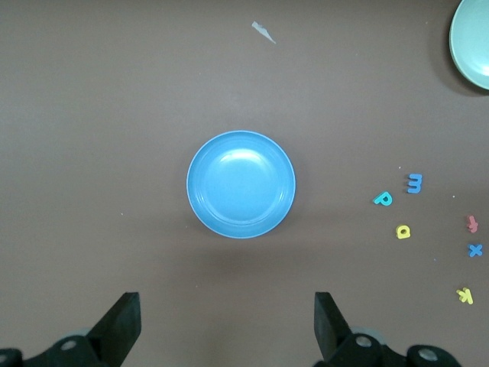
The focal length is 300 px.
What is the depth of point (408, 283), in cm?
58.6
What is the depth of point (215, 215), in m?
0.56
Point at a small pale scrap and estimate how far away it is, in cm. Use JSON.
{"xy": [258, 27], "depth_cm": 53.0}
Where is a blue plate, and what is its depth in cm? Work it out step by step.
Position in the image: (240, 177)
Endpoints: (186, 184), (295, 184)
Apparent size = 295 - 186 = 109 px
Real size ≈ 19.8 cm
Distance = focal length · real size / apparent size = 300 · 19.8 / 109 = 54.5 cm
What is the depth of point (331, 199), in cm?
56.7
